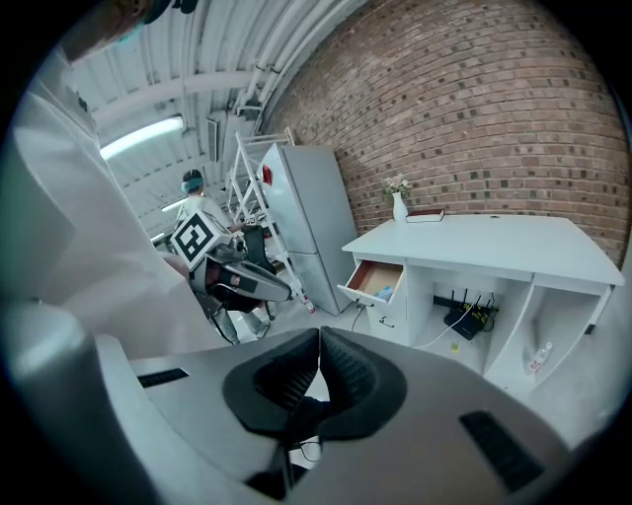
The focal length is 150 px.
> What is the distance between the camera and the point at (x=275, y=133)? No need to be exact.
202 centimeters
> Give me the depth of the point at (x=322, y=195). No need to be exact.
131 centimeters
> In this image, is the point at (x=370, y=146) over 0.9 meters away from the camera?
Yes
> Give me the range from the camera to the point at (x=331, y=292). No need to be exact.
145 centimeters
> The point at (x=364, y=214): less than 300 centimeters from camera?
Yes
